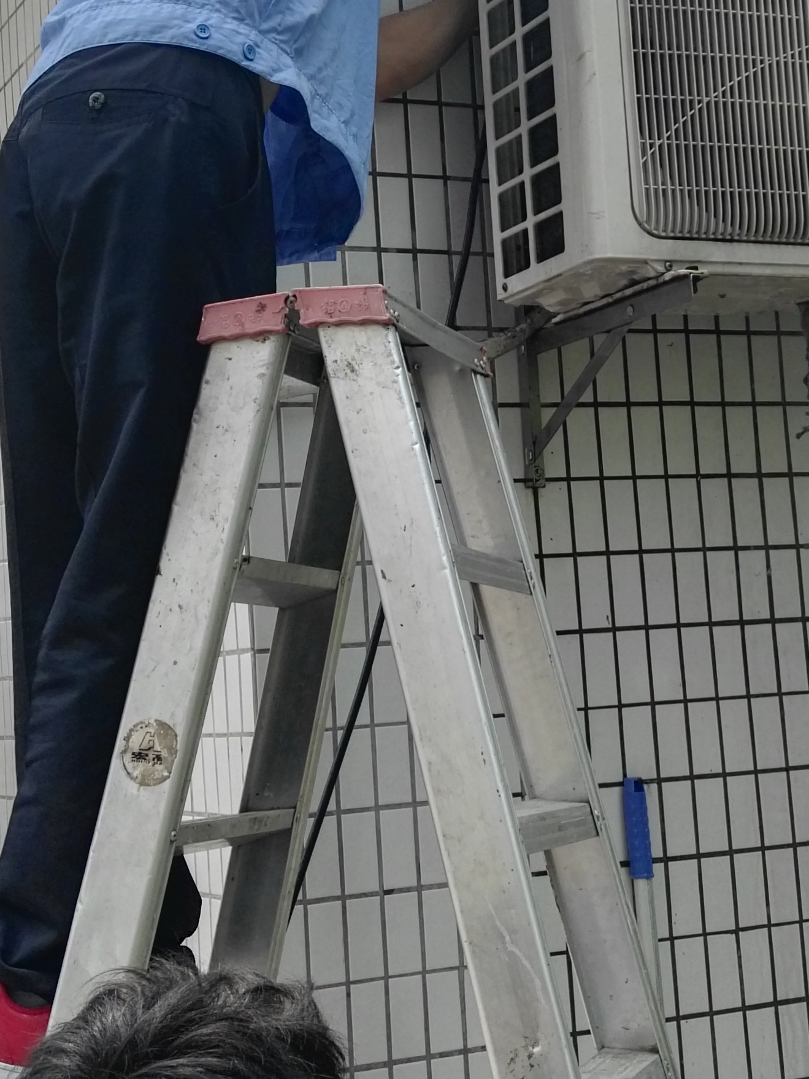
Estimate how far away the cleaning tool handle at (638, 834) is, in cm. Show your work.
Endpoints: (632, 776), (642, 881)
Actual size ≈ 13.7 cm
Size in pixels = √((642 - 632)² + (881 - 776)²) = 105 px
Focal length ≈ 2060 px
Distance = focal length × actual size / size in pixels = 2060 × 13.7 / 105 = 268.8 cm
